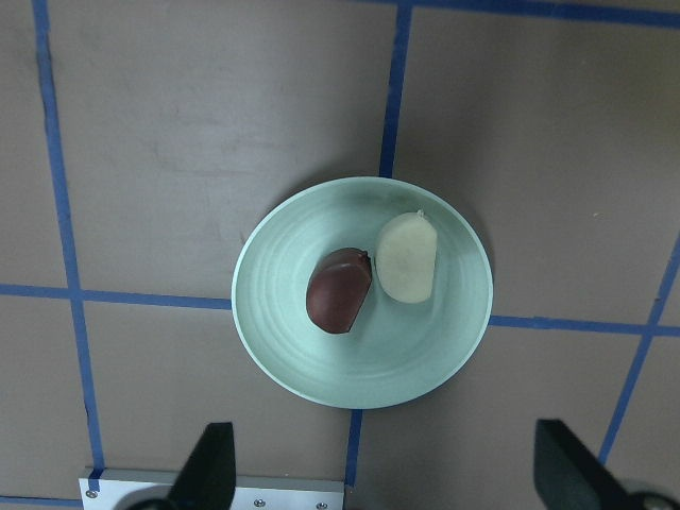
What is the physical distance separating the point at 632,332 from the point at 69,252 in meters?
0.473

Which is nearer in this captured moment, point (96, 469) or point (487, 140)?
point (487, 140)

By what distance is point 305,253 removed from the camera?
1.264 feet

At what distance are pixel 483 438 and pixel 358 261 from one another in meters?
0.241

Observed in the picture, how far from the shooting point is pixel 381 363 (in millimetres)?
424

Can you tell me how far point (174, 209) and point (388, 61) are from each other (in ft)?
0.624

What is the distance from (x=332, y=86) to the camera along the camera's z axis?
1.108 feet

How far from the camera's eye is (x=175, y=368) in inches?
17.46

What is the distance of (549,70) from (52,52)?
0.331 meters

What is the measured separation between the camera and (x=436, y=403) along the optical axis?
46.0 cm

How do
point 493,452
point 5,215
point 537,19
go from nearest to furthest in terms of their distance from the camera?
point 537,19 → point 5,215 → point 493,452

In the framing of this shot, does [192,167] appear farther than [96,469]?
No

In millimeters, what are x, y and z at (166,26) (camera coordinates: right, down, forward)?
(-118, -148, 320)

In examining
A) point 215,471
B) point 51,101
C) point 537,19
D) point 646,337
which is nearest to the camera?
point 215,471

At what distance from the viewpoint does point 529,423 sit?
0.468m

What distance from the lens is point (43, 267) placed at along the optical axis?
1.312 feet

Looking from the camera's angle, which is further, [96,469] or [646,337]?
[96,469]

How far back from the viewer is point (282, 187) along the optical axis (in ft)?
1.213

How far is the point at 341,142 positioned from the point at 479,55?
10.9 centimetres

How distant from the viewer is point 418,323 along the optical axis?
1.355 ft

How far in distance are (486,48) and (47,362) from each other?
1.463 feet

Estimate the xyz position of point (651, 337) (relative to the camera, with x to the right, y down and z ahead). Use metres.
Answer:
(0.264, 0.071, 0.431)

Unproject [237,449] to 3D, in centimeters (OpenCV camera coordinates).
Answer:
(-10.9, 19.1, 48.8)
